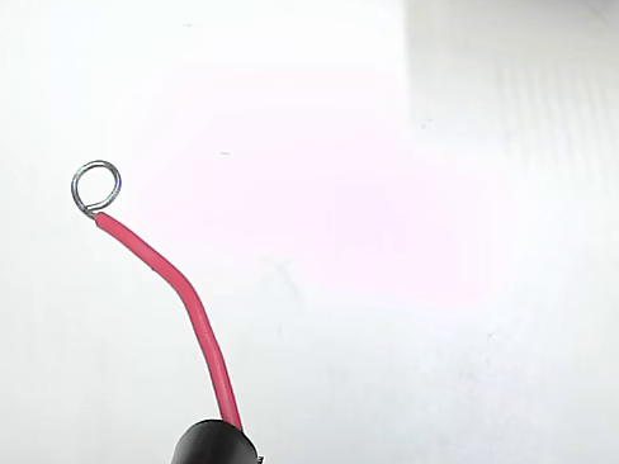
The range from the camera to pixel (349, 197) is 269 mm.
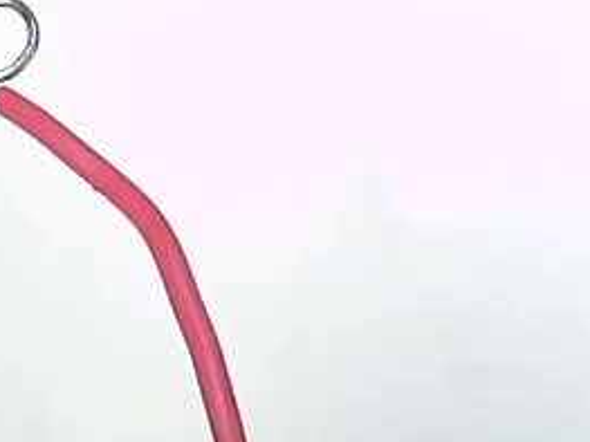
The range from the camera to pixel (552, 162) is 260 mm.
